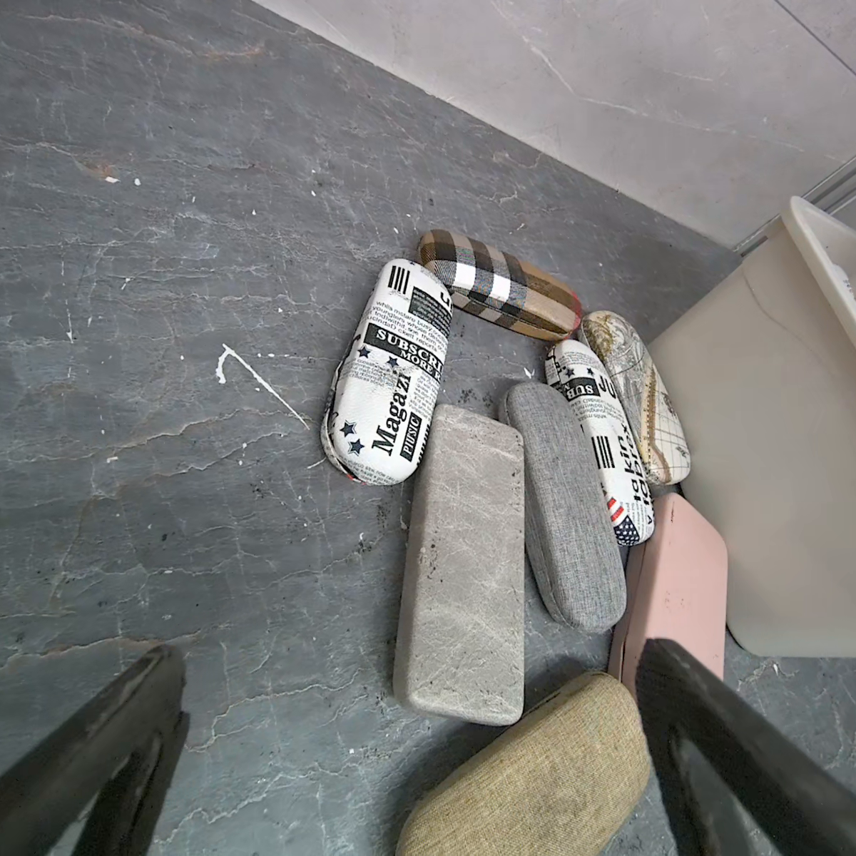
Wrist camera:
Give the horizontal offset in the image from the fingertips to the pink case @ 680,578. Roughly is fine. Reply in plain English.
Roughly 19 centimeters to the right for the pink case @ 680,578.
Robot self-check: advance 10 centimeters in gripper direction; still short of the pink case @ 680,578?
yes
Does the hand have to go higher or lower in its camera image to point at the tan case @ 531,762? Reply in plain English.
The gripper should go down.
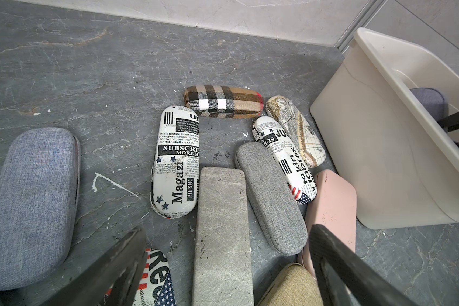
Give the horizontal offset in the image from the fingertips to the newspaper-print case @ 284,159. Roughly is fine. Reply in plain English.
Roughly 9 centimeters to the right for the newspaper-print case @ 284,159.
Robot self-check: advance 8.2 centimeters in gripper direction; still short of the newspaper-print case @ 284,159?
yes
